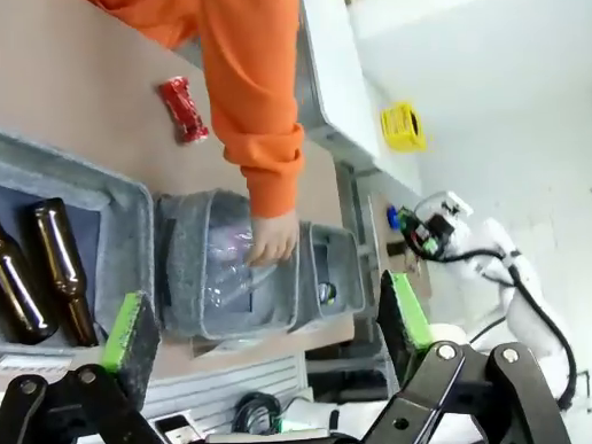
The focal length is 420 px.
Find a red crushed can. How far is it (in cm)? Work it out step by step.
Position in the image: (184, 109)
Edge pixels: (169, 80), (194, 141)
Size in pixels = √((194 - 169)² + (141 - 80)²) = 66 px
Real size ≈ 11.9 cm
Depth = focal length · real size / size in pixels = 420 · 11.9 / 66 = 75.7 cm
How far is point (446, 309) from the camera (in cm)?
303.6
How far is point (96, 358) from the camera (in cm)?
42.9
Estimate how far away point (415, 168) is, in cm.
290.7
